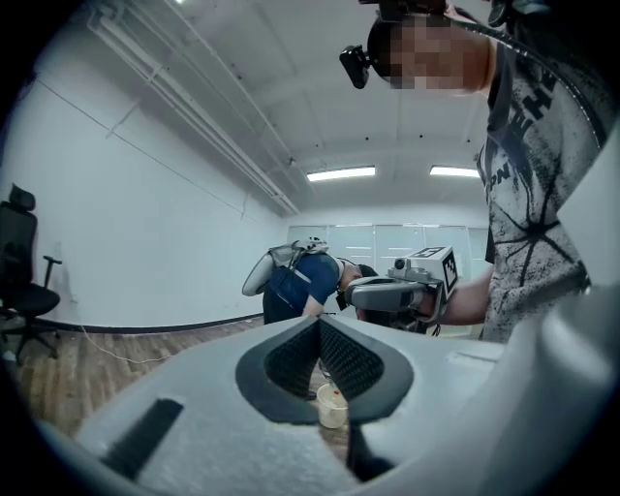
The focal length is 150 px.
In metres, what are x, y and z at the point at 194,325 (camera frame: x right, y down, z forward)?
(-1.954, 1.321, 1.864)

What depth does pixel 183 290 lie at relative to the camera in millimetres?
1783

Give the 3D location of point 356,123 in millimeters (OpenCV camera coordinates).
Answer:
(789, -2211, 2104)

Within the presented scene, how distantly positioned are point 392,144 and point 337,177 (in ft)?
4.409

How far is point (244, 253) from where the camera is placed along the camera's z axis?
9.787 feet

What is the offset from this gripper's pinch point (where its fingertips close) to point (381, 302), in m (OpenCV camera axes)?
(0.068, 0.009, 0.037)

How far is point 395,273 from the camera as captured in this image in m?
0.230

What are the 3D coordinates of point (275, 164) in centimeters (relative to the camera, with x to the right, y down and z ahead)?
(-81.9, -186.6, 299.8)

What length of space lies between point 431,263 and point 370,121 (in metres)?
3.016

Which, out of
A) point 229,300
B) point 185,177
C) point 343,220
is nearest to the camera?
point 185,177

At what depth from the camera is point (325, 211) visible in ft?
12.736

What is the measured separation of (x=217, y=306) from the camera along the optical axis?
7.576 ft

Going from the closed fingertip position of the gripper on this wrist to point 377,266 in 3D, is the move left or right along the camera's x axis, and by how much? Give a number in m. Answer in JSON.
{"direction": "right", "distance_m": 1.400}

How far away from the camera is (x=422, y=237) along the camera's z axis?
2.798 metres

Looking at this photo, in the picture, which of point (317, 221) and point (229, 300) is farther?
point (317, 221)

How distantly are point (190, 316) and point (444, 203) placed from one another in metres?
5.744

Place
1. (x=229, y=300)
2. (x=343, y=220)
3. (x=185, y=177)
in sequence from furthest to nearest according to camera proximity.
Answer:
(x=343, y=220)
(x=229, y=300)
(x=185, y=177)

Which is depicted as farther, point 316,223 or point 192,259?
point 316,223

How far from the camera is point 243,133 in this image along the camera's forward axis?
85.21 inches

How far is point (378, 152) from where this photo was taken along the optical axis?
250.9cm

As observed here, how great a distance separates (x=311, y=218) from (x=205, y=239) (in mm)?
2627

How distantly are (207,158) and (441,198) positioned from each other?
5.195 meters

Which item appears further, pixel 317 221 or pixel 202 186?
pixel 317 221

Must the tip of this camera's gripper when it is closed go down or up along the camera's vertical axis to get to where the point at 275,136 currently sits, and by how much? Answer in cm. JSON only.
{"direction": "up", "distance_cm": 221.8}

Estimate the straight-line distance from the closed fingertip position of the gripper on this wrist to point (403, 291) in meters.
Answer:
0.105

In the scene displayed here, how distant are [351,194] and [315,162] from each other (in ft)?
4.305

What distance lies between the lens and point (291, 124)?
2.253m
